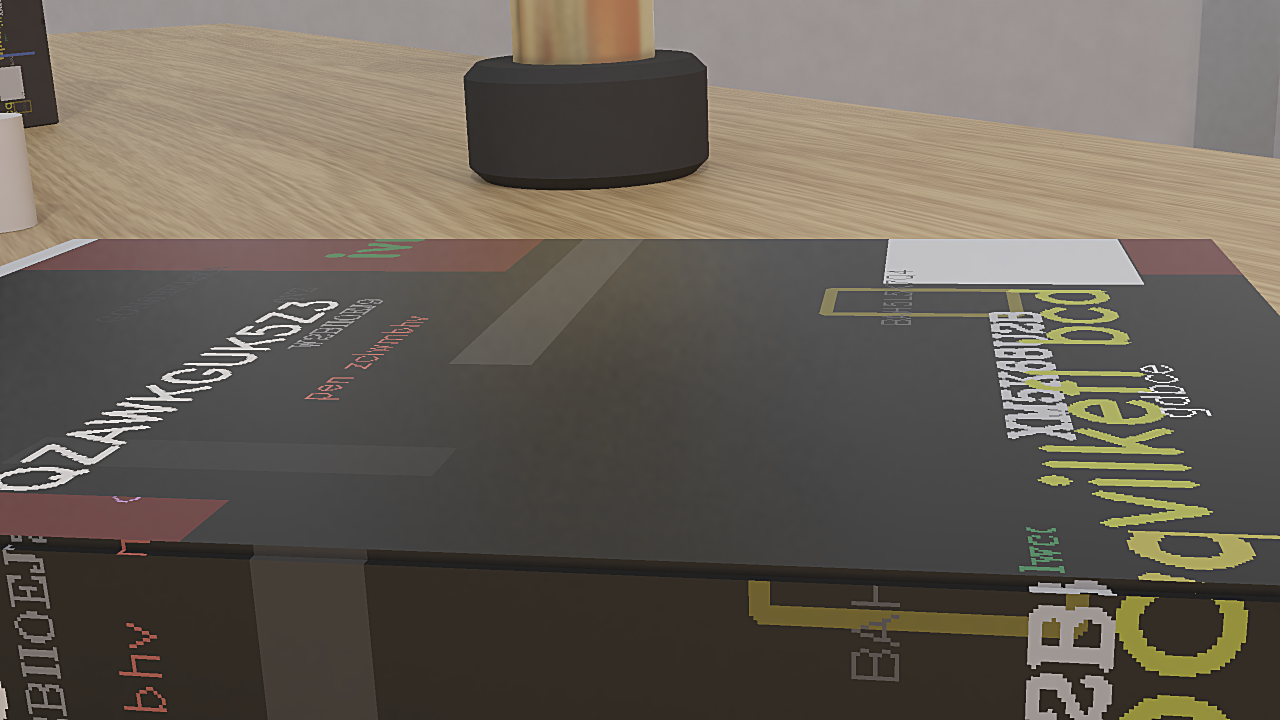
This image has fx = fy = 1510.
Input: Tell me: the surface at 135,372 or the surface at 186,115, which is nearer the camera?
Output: surface at 135,372
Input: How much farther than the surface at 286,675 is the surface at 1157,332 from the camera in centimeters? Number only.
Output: 5.5
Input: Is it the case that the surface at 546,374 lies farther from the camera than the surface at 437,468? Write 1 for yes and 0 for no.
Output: 1
